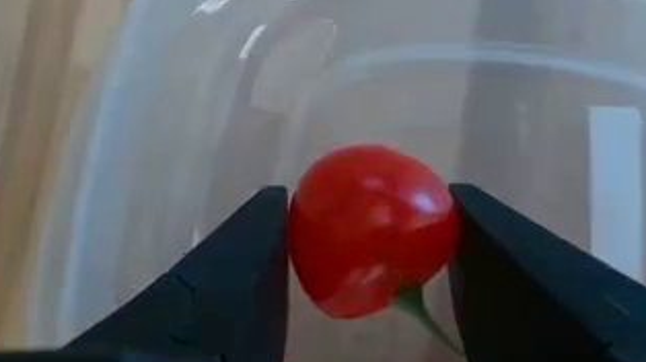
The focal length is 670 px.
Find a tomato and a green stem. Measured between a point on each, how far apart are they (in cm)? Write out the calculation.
Tomato: pixel (371, 214), depth ~ 9.5 cm
Green stem: pixel (408, 301), depth ~ 10.2 cm
Offset in the image plane ~ 1.6 cm
Depth offset = 10.2 - 9.5 = 0.7 cm
Straight-line distance = sqrt(offset in the image plane**2 + depth offset**2) = sqrt(1.6**2 + 0.7**2) = 1.7 cm
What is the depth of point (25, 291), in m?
0.137
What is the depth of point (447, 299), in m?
0.140
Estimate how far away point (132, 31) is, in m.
0.144
